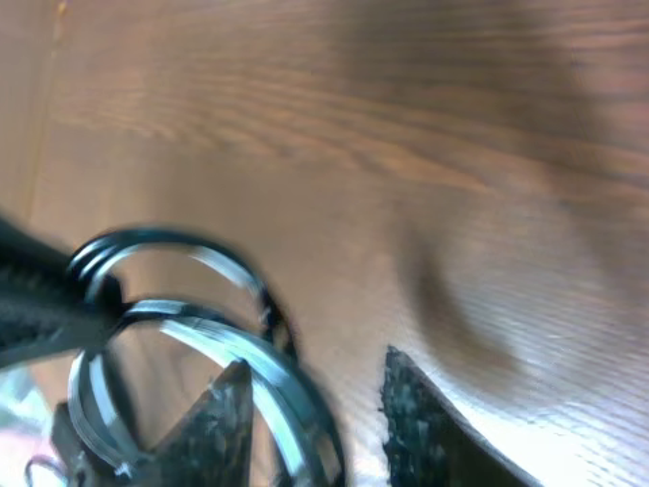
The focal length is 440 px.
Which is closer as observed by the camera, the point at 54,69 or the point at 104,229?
the point at 104,229

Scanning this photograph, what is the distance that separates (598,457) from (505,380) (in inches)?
1.94

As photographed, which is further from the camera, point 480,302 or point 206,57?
point 206,57

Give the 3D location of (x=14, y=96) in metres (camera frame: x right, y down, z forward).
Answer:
(-0.556, -0.263, 0.756)

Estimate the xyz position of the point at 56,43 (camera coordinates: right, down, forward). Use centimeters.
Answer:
(-49.6, -36.8, 78.2)

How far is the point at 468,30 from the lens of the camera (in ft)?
0.853

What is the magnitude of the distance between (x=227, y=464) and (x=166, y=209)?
43.1 cm

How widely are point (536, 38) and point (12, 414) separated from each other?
3.727 feet

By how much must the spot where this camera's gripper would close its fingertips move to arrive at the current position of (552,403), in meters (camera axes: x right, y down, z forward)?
(0.115, 0.044, 0.122)

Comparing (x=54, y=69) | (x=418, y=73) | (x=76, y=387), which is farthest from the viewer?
(x=54, y=69)

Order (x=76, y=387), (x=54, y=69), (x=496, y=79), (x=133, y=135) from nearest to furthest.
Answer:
(x=76, y=387)
(x=496, y=79)
(x=133, y=135)
(x=54, y=69)

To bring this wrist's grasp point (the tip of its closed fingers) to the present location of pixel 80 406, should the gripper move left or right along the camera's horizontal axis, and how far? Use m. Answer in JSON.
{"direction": "left", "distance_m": 0.097}

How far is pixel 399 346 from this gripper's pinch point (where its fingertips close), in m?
0.189

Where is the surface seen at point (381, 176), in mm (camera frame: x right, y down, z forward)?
(38, -44, 292)

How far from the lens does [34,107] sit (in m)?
0.782

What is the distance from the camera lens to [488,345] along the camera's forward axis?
23.9cm

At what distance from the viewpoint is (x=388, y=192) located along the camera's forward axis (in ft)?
0.946

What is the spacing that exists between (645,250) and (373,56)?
0.661ft

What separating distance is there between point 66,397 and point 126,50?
0.502 meters

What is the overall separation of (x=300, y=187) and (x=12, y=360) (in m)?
0.235

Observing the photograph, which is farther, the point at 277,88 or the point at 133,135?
the point at 133,135

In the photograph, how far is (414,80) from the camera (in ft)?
0.923

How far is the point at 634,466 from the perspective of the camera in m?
0.195

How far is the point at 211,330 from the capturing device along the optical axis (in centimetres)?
13.2

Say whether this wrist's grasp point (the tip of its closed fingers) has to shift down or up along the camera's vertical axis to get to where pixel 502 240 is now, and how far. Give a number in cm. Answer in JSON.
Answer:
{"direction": "up", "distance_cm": 3.6}

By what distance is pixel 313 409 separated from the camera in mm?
127

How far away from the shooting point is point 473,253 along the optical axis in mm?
248
